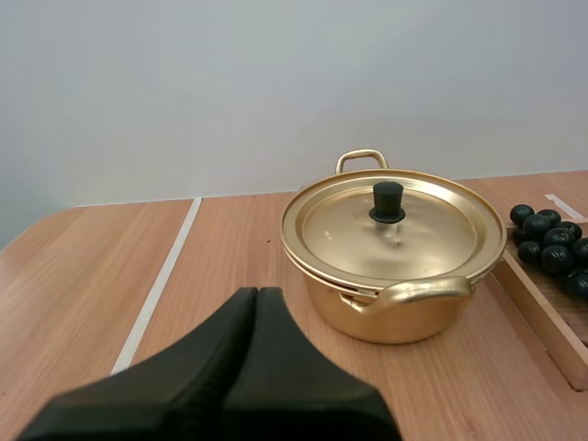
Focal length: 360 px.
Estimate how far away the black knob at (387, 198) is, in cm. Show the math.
Real size ≈ 3.2 cm
Edges: (387, 181), (387, 223)
Apparent size = 223 - 181 = 42 px
Depth = focal length · real size / apparent size = 360 · 3.2 / 42 = 27.4 cm
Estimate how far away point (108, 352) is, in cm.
27.9
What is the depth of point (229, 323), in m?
0.09
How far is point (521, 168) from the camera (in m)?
0.48
